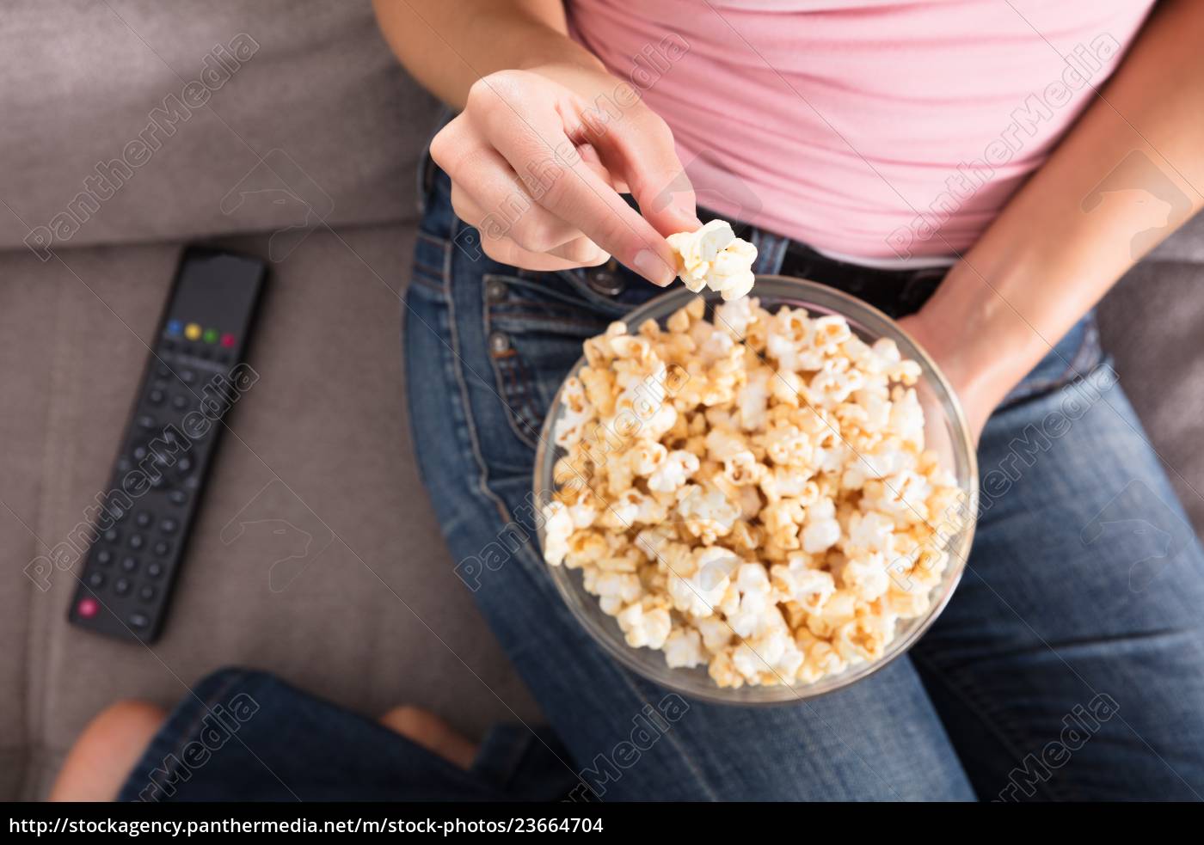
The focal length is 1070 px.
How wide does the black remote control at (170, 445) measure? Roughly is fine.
Roughly 0.04 metres.
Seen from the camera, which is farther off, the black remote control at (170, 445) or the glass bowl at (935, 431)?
The black remote control.
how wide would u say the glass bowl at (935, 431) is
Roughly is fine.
Roughly 0.16 metres.
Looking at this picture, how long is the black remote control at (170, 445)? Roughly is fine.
Roughly 0.20 metres.
